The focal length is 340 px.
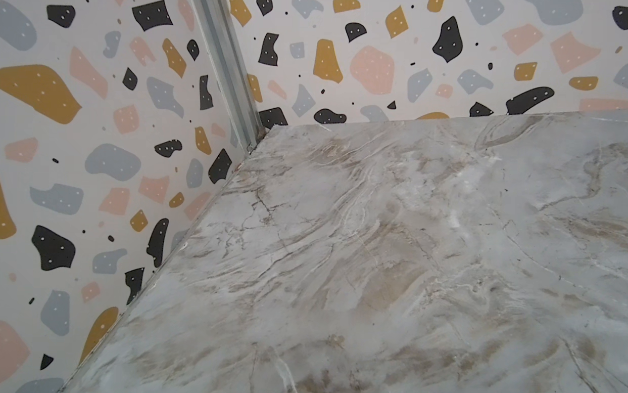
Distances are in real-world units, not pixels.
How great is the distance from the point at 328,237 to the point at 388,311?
0.307ft

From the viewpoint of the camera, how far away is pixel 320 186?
0.382 metres

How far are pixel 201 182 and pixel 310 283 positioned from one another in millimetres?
270

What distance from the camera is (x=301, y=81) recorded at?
1.659 ft

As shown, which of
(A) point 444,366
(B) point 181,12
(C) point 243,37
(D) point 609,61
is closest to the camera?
(A) point 444,366

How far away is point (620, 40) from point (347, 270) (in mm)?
365

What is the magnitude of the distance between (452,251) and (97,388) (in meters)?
0.291

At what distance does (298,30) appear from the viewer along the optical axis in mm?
468

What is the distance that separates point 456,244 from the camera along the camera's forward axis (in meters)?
0.279

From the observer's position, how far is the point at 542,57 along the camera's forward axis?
405 millimetres

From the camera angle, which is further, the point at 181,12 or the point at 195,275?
the point at 181,12

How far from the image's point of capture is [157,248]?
406 millimetres

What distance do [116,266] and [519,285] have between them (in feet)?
1.236

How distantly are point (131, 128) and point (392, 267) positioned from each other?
12.22 inches

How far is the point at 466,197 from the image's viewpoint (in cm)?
32.2

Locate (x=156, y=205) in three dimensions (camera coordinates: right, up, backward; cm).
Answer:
(-19.2, -1.2, -40.6)

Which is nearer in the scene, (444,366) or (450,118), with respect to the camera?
(444,366)

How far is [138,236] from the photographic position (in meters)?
0.380

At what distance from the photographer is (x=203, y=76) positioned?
0.480 meters

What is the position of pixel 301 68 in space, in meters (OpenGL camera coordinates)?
(-0.018, 0.165, -0.496)

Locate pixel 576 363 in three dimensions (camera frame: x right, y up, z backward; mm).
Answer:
(150, -90, -191)

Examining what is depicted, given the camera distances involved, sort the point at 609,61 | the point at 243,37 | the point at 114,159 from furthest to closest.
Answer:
the point at 243,37, the point at 609,61, the point at 114,159

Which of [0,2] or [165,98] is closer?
[0,2]
